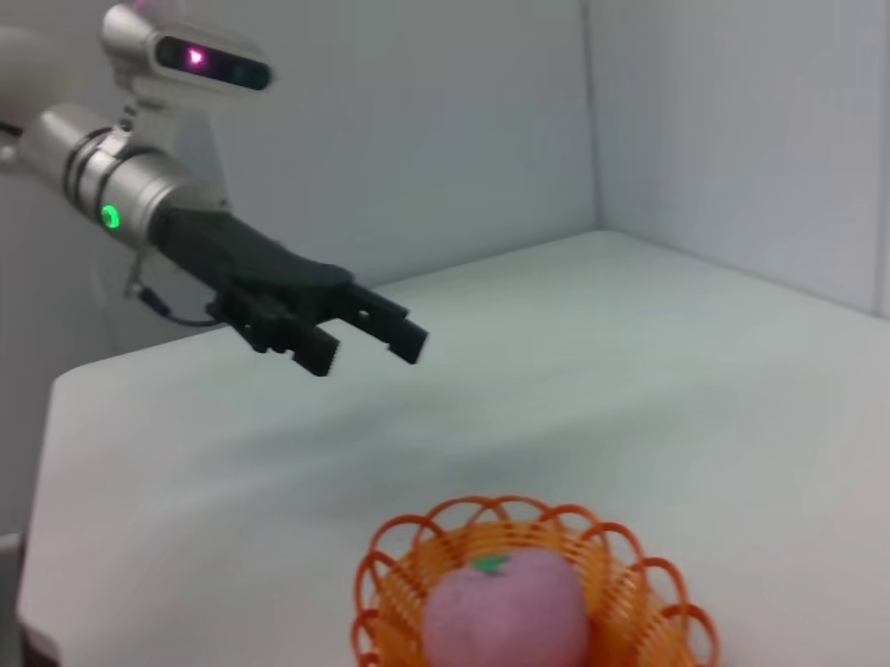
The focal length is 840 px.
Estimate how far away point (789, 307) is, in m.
0.664
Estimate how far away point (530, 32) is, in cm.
87.6
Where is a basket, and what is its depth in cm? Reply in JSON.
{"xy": [626, 585], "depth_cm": 35.6}
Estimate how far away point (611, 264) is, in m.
0.835
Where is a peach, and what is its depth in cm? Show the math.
Position in the image: (504, 609)
Edge pixels: (426, 607), (583, 607)
Apparent size = 583 - 426 = 157 px
Real size ~ 6.1 cm
Distance from the camera = focal length * real size / apparent size = 840 * 6.1 / 157 = 32.6 cm
